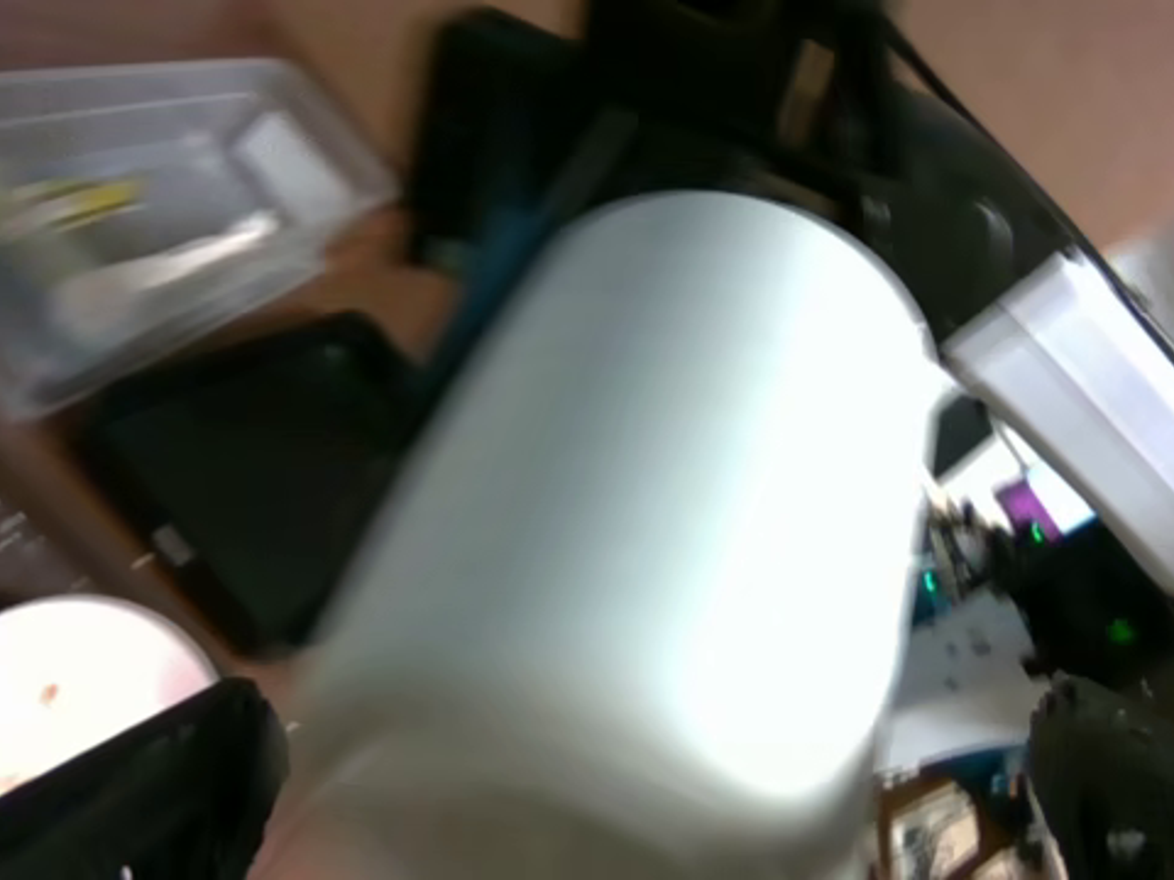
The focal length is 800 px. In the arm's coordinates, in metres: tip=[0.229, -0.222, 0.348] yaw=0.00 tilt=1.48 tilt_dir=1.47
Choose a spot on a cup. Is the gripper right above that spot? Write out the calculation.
Cup: pixel (664, 492)
Spot straight below the gripper: below the picture
Error right in the picture ≈ -0.021 m
Error up in the picture ≈ 0.008 m
Picture right, in the arm's axes = (cos(yaw), sin(yaw)) = (cos(0.00), sin(0.00)) = (1.000, 0.000)
Picture up, in the arm's axes = (-sin(yaw), cos(yaw)) = (0.000, 1.000)
Move = error right × picture right + error up × picture up = -0.021 × (1.000, 0.000) + 0.008 × (0.000, 1.000) = (-0.021, 0.008) m
Target = tip + move = (0.229, -0.222) + (-0.021, 0.008) = (0.208, -0.214) m
Distance to move = √((-0.021)² + 0.008²) = 0.022 m
Lined up (within 0.02 m)? 0.022 ≥ 0.02, so no
